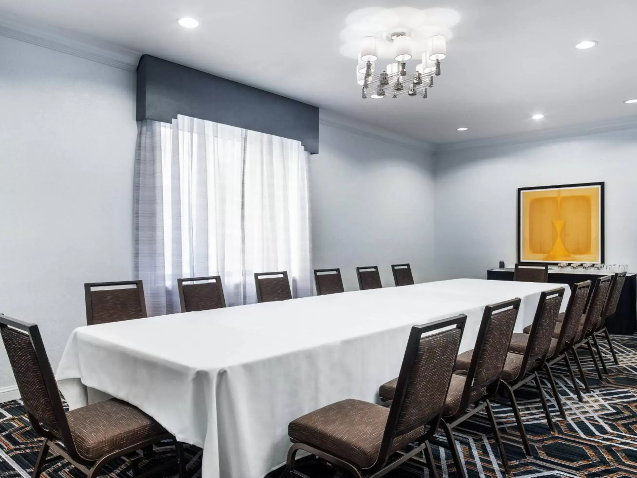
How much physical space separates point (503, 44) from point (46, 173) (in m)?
3.85

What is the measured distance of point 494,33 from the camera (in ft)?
12.2

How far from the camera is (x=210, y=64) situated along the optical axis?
444 centimetres

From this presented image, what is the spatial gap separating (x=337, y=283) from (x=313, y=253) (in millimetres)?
1453

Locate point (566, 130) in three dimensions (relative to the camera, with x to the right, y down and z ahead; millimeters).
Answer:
(3644, -1594, 6927)

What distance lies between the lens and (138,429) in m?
1.87

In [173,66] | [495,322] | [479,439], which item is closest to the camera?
[495,322]

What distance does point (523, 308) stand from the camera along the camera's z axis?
406 centimetres

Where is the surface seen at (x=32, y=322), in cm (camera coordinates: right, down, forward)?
(-230, 67, 382)

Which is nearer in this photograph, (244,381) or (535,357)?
(244,381)

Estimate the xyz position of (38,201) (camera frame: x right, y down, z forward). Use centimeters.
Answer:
(-218, -29, 370)

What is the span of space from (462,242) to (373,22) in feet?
17.2

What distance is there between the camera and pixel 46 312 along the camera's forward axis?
375 cm

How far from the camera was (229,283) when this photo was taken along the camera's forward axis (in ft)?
16.0

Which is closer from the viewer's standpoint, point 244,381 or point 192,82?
point 244,381

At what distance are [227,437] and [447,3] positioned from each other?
3.05 meters

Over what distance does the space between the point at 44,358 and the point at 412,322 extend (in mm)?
1806

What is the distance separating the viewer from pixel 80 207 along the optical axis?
3.92m

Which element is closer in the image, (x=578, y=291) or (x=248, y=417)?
(x=248, y=417)

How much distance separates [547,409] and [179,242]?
128 inches

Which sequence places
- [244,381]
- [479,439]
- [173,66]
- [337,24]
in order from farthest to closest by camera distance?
[173,66] → [337,24] → [479,439] → [244,381]

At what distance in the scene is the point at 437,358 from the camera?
1776 millimetres

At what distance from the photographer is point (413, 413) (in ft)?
5.69
